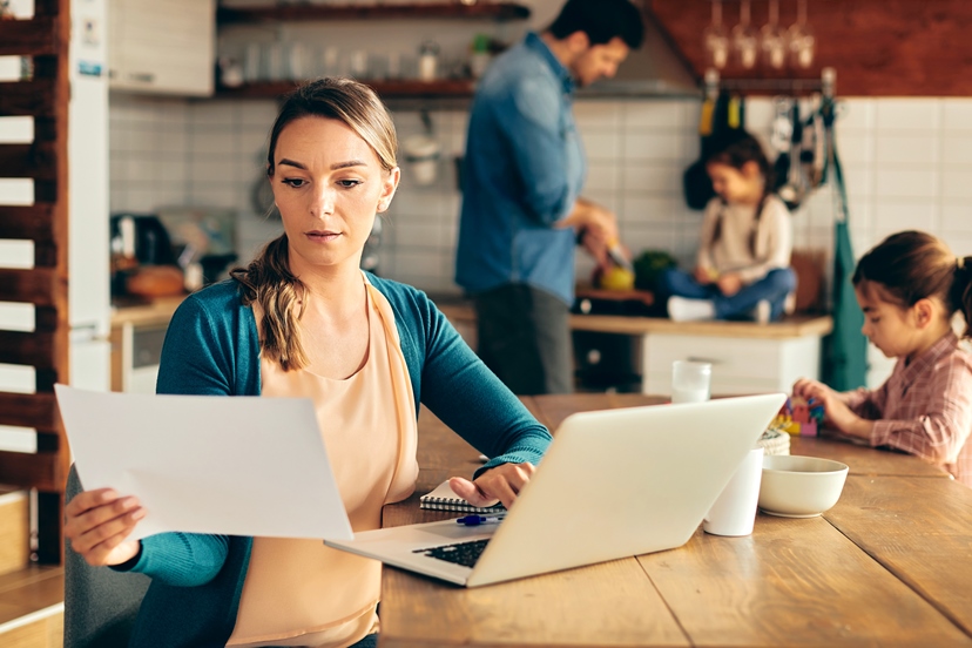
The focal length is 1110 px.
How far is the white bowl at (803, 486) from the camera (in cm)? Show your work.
Opposite edges: (759, 486), (843, 486)
Actual span parallel to the image plane ~ 10.3 cm
Span in pixels = 843 - 759 = 84 px
Depth = focal length * actual span / span in pixels = 1110 * 10.3 / 84 = 136.1 cm
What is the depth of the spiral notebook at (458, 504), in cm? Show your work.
Opposite edges: (420, 501), (504, 508)
Actual span parallel to the image plane ~ 10.7 cm
Span in pixels = sqrt((504 - 420)**2 + (508 - 501)**2) = 84 px
Depth = focal length * actual span / span in pixels = 1110 * 10.7 / 84 = 141.4 cm
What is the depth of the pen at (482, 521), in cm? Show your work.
Opposite edges: (455, 520), (502, 519)
Actual span parallel to the image plane ~ 5.5 cm
Span in pixels = sqrt((502 - 455)**2 + (520 - 519)**2) = 47 px
Depth = focal length * actual span / span in pixels = 1110 * 5.5 / 47 = 129.9 cm
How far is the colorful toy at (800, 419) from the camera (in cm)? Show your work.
Opposite edges: (771, 421), (823, 421)
Actual span parallel to the image plane ~ 9.2 cm
Span in pixels = 823 - 771 = 52 px
Depth = focal length * actual span / span in pixels = 1110 * 9.2 / 52 = 196.4 cm
